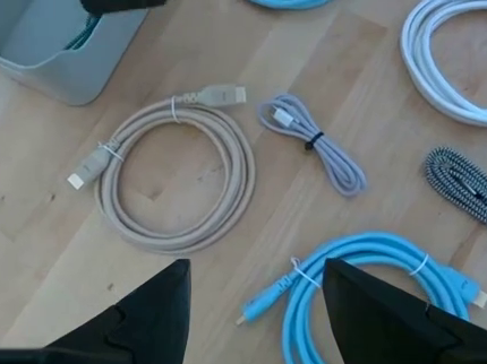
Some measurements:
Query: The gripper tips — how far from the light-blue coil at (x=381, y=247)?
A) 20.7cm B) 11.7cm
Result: A
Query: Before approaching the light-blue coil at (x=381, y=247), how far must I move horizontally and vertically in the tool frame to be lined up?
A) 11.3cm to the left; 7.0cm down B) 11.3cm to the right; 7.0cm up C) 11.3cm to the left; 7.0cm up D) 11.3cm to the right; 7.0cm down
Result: D
